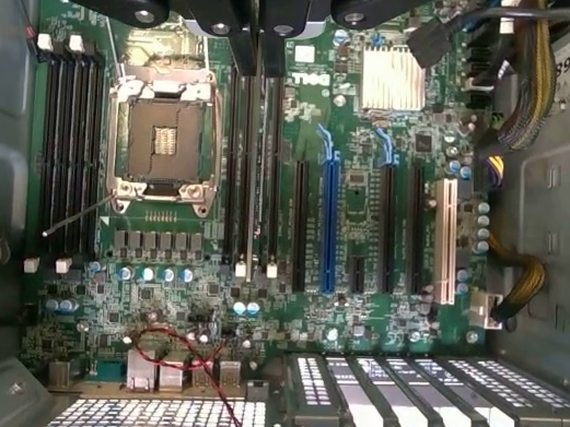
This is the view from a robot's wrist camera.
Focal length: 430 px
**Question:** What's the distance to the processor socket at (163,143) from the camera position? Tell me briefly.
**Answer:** That's 11.9 in.

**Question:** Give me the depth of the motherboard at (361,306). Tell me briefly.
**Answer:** 11.8 in from the camera.

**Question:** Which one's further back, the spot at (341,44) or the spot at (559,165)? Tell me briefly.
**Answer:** The spot at (341,44) is more distant.

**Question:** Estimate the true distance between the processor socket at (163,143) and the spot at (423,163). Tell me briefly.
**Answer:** Estimated: 7.3 in.

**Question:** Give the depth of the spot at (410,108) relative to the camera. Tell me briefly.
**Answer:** Estimated at 11.9 in.

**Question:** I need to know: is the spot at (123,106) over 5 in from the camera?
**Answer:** Yes

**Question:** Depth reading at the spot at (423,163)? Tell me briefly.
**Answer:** 12.1 in, roughly.

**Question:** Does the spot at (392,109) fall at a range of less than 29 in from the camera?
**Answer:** Yes

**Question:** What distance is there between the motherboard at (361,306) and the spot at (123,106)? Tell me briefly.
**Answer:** It comes to 8.6 in.

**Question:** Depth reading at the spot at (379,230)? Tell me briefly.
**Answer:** Roughly 11.9 in.

